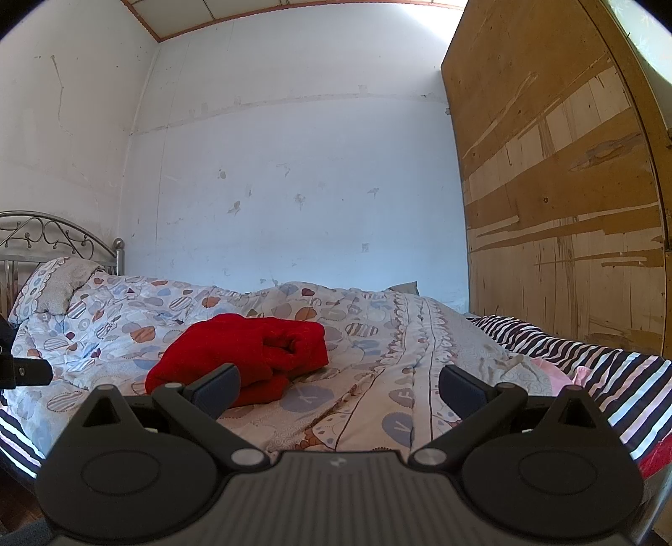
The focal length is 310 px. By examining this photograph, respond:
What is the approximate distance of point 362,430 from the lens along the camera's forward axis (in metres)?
0.26

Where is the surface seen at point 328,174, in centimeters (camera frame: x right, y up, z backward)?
(-6.6, 70.6, -177.8)

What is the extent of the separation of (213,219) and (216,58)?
139.3 cm

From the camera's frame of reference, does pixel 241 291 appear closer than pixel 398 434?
No

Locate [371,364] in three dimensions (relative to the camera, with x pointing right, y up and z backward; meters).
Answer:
(0.052, -0.116, -0.494)

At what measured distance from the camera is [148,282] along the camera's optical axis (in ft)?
3.32

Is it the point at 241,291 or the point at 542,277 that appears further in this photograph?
the point at 241,291

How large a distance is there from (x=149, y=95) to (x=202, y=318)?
7.520 ft

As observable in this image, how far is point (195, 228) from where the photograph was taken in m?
1.82

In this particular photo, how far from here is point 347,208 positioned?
177.8cm

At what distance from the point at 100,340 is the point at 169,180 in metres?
1.61

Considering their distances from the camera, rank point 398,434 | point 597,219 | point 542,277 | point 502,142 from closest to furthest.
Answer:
point 398,434 < point 597,219 < point 542,277 < point 502,142

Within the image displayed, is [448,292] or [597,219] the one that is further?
[448,292]

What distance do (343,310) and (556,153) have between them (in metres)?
0.88

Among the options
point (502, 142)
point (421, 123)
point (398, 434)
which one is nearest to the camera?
point (398, 434)

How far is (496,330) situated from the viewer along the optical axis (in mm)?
787

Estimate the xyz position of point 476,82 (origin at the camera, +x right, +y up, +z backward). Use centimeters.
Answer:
(71.2, 109.8, -123.8)

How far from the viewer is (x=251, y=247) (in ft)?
5.93

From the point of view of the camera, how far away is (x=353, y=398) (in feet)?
1.08

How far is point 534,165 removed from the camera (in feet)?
3.01

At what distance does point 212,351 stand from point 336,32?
2484 mm

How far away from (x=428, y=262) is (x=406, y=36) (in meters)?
1.77

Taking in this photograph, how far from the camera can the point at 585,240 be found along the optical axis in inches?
27.32
